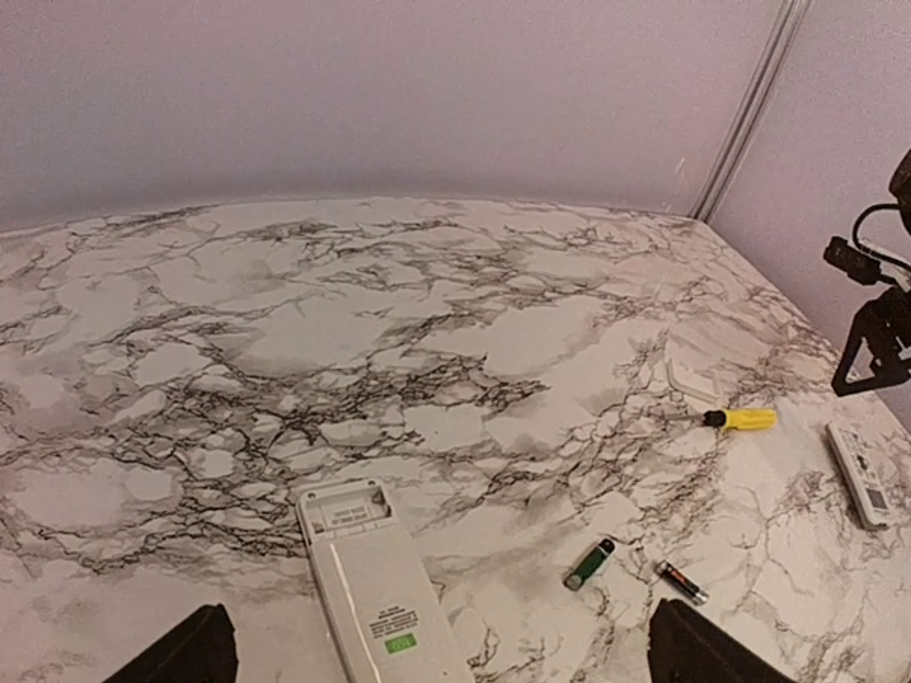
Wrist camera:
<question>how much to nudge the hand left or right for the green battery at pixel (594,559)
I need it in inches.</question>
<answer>3.7 in right</answer>
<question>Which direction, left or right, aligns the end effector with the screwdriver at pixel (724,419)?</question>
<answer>right</answer>
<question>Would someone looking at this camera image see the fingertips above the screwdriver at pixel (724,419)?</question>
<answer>no</answer>
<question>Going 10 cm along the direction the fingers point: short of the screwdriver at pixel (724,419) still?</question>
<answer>yes</answer>
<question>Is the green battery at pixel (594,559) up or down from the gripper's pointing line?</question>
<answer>down</answer>
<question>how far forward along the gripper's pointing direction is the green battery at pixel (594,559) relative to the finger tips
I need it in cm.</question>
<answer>around 15.5 cm</answer>
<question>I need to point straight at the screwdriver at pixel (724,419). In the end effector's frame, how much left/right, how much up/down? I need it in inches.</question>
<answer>9.9 in right, 4.5 in down</answer>
